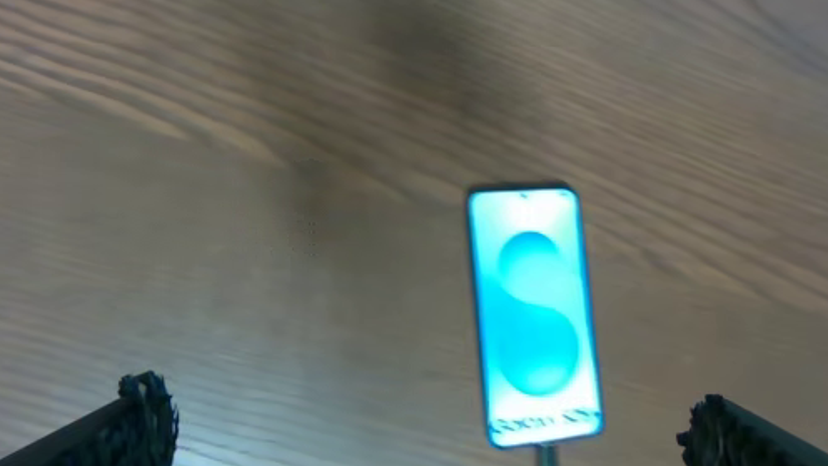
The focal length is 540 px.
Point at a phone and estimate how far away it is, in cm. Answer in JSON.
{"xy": [543, 393], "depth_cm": 33.0}
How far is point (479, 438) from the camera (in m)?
0.327
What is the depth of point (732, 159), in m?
0.398
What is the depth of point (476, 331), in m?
0.335
